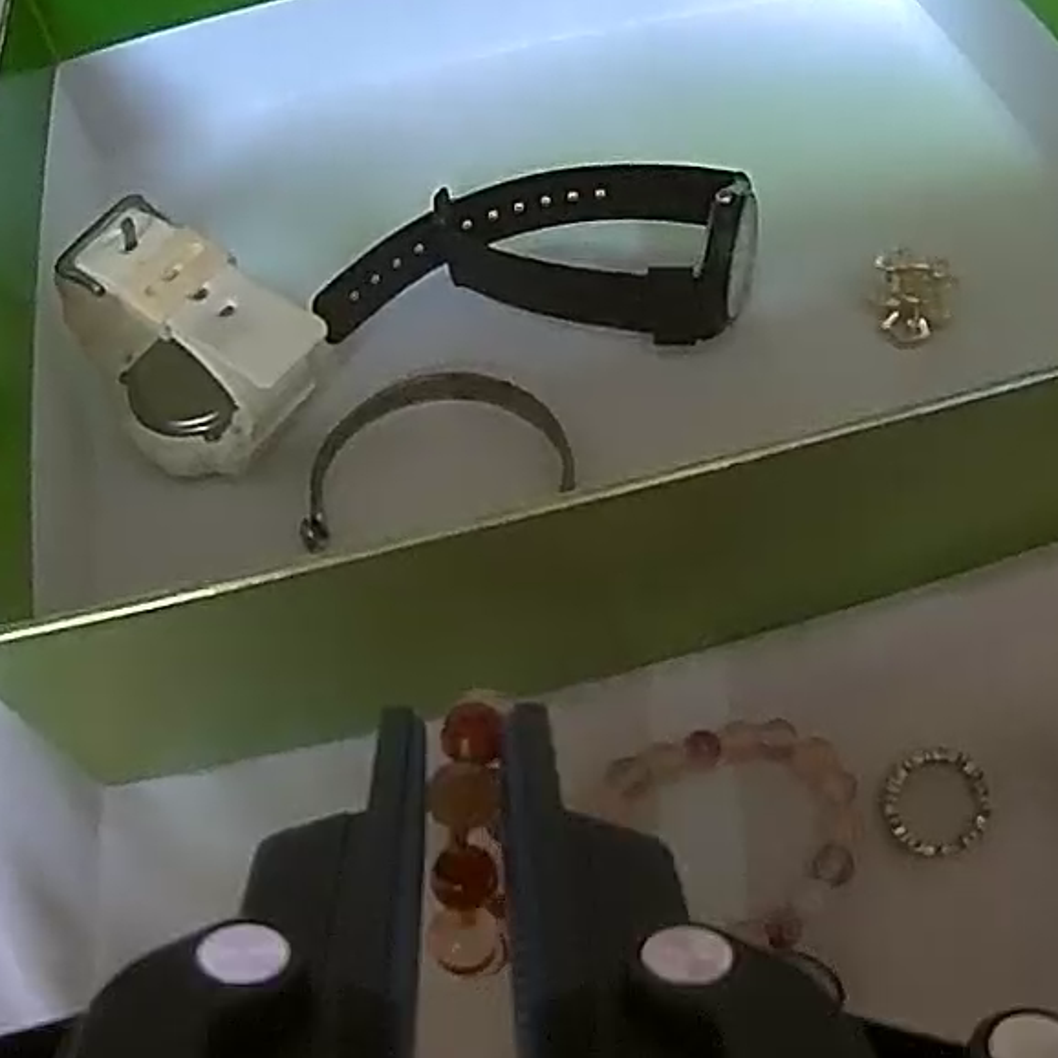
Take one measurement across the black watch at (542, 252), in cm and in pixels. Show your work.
Real size ≈ 9.1 cm
Edges: (367, 251), (753, 255)
Size in the image = √((753 - 367)² + (255 - 251)²) = 386 px
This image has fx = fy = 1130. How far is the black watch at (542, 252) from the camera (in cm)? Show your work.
Depth = focal length · real size / size in the image = 1130 · 9.1 / 386 = 26.6 cm
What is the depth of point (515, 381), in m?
0.259
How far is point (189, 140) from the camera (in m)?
0.320
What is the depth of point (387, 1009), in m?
0.076
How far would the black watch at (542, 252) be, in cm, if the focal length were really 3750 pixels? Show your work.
Depth = focal length · real size / size in the image = 3750 · 9.1 / 386 = 88.4 cm
